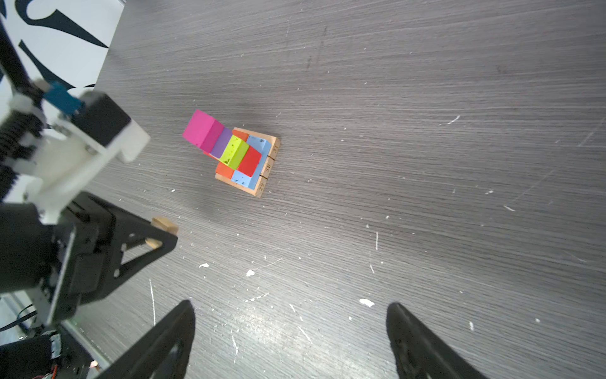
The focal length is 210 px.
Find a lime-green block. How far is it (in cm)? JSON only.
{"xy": [236, 147], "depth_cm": 22.0}
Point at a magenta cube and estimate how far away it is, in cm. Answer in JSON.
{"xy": [203, 132], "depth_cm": 20.2}
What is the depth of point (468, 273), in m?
0.182
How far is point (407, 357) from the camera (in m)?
0.079
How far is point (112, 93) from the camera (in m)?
0.506
